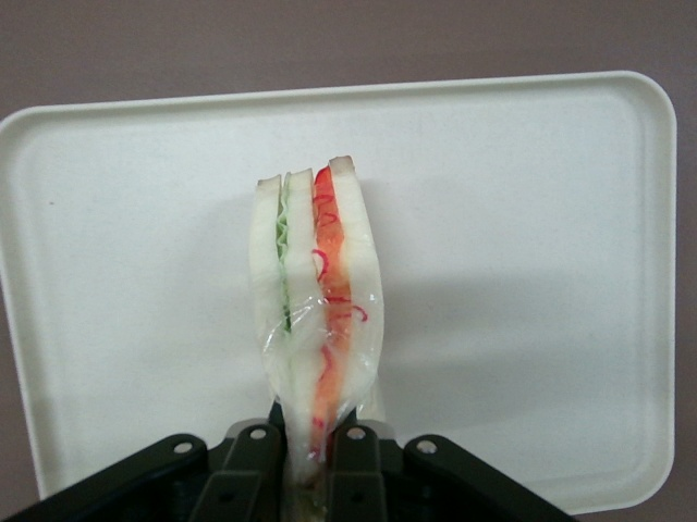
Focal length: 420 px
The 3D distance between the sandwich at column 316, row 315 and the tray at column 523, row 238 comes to 6 inches.
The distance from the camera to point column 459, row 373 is 10 inches.
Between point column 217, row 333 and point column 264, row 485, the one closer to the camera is point column 264, row 485.
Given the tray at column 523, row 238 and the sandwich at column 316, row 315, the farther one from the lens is the tray.
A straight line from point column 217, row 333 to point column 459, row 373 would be 6 inches long.
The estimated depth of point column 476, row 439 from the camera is 10 inches.
